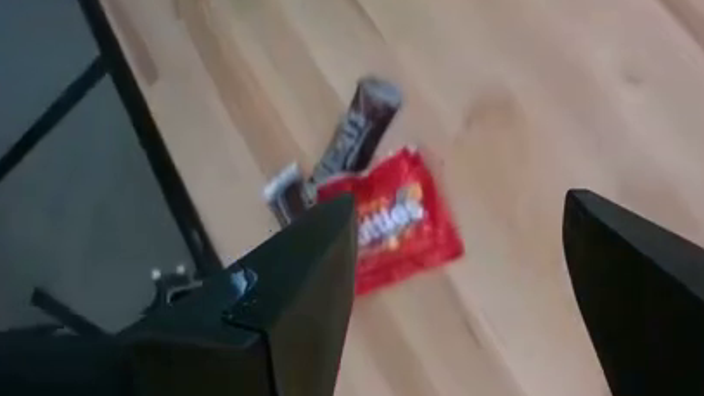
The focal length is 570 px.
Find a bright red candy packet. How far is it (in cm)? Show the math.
Position in the image: (410, 242)
Endpoints: (370, 171), (412, 274)
Span in the image = sqrt((412 - 370)^2 + (274 - 171)^2) = 111 px
Physical span: about 6.4 cm
Distance = focal length * physical span / span in the image = 570 * 6.4 / 111 = 32.9 cm
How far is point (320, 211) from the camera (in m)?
0.094
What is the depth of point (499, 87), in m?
0.318
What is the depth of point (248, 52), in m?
0.397
